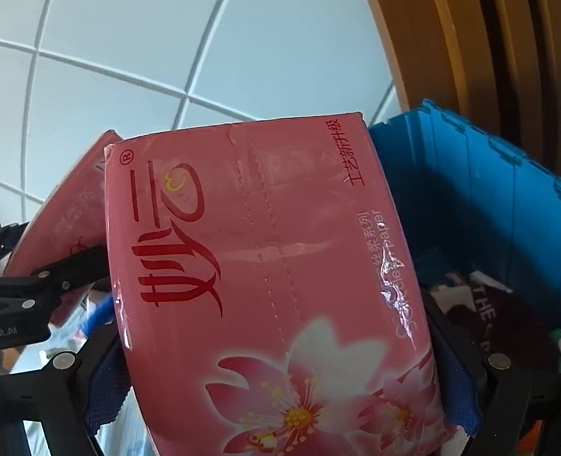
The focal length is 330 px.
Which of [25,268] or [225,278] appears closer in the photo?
[225,278]

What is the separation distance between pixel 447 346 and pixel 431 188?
20.91 inches

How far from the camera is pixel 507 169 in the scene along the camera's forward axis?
0.316 meters

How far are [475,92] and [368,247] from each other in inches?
24.76

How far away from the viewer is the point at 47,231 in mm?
149

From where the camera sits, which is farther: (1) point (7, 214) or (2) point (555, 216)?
(1) point (7, 214)

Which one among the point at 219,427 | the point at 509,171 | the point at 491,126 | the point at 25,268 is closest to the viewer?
the point at 219,427

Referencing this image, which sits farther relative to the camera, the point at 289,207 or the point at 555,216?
the point at 555,216

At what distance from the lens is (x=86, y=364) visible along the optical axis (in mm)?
73

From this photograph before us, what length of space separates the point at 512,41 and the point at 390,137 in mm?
367

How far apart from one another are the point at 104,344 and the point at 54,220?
106 millimetres

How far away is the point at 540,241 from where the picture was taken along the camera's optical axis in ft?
0.937

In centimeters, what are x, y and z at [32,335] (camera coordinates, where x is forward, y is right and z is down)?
(11.5, -11.4, 5.3)

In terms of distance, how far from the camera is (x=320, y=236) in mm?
94

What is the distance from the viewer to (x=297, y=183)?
0.322 ft

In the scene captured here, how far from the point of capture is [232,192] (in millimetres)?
96

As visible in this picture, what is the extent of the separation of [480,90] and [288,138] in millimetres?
631

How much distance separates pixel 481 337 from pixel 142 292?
313 mm

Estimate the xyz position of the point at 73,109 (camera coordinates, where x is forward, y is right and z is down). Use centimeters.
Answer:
(64.5, -50.1, -27.5)

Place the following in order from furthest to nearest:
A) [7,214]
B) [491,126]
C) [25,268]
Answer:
1. [7,214]
2. [491,126]
3. [25,268]

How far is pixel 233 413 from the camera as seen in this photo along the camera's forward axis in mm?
78

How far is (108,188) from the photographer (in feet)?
0.307

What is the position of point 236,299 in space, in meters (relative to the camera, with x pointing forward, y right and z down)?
(0.087, -0.012, 0.019)
